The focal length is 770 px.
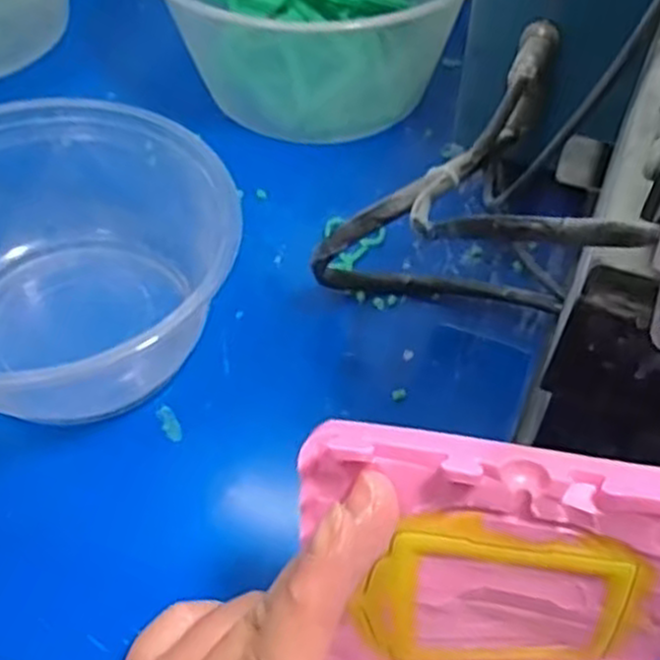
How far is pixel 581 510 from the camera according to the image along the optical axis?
0.170 m

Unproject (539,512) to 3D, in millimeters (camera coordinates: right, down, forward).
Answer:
(49, 43, 174)

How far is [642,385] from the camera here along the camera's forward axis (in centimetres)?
19.6

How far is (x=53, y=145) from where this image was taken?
12.82 inches

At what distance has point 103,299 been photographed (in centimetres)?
34.1

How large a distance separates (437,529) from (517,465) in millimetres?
26

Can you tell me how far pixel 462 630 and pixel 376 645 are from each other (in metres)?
0.024

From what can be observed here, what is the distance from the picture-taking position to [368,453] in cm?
17.7

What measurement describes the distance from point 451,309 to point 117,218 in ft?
0.481

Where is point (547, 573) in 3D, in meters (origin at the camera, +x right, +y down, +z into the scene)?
(0.054, 0.061, 0.183)

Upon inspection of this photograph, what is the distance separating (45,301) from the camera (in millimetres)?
333

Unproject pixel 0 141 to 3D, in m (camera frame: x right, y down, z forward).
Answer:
(-0.128, -0.071, 0.320)

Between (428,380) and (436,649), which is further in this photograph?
(428,380)

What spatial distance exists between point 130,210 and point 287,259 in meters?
0.068

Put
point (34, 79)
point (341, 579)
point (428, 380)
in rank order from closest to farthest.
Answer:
1. point (341, 579)
2. point (428, 380)
3. point (34, 79)

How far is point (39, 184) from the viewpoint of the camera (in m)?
0.336

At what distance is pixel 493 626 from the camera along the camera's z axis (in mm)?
200

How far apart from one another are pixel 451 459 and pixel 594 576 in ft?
0.160

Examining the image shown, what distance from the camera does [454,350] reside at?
1.041 ft

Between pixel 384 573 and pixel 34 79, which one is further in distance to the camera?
pixel 34 79

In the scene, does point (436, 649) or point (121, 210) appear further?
point (121, 210)

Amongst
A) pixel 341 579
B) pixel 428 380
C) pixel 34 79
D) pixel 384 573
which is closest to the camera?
pixel 341 579
